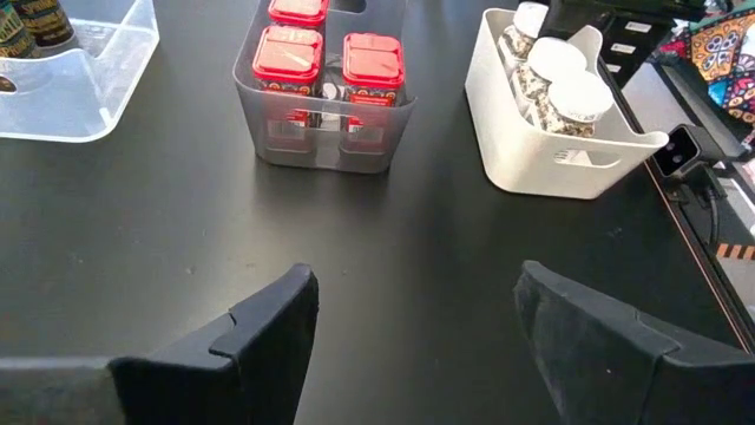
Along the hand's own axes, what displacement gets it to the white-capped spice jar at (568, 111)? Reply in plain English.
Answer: The TCP reaches the white-capped spice jar at (568, 111) after a tool-frame translation of 132 millimetres right, 32 millimetres up and 205 millimetres forward.
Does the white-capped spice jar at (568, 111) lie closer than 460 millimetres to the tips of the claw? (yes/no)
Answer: Yes.
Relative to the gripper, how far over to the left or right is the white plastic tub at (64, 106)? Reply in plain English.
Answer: Seen from the wrist camera, the white plastic tub at (64, 106) is offset from the fingertips by 252 millimetres left.
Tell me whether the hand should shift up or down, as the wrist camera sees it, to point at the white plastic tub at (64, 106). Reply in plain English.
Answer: As shown by the wrist cam, the gripper reaches the white plastic tub at (64, 106) in aim by moving up.
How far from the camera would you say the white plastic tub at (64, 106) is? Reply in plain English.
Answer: The depth of the white plastic tub at (64, 106) is 288 millimetres.
